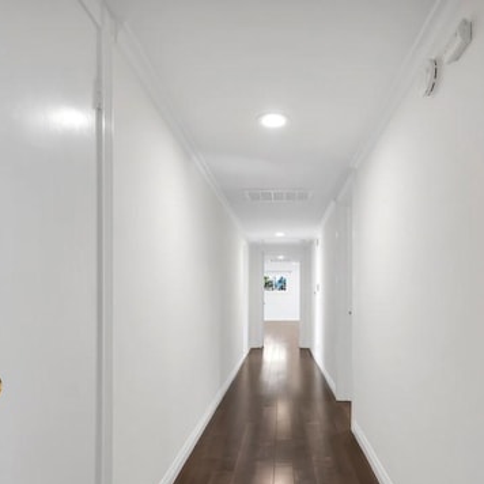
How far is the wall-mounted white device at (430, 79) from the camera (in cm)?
176.4
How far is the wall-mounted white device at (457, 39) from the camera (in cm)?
147.6
